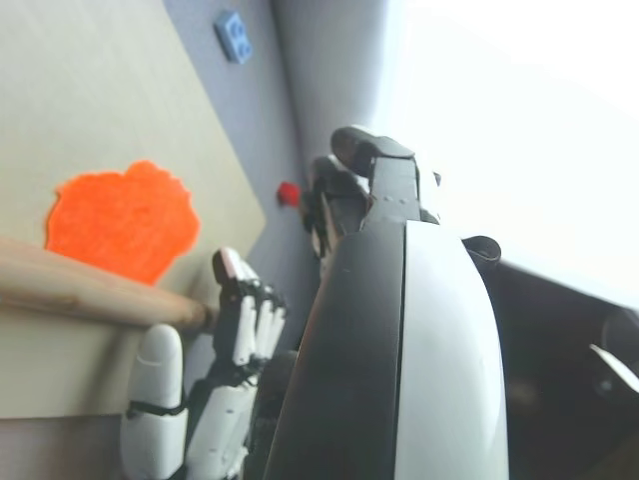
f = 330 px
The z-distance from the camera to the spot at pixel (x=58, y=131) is 15.1 centimetres.
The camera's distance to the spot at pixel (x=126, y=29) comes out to 16.0 centimetres.
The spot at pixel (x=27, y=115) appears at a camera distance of 13.7 centimetres.
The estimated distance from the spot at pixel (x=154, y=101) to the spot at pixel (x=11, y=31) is 7.2 centimetres.
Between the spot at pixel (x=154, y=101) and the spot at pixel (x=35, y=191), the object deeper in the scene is the spot at pixel (x=154, y=101).
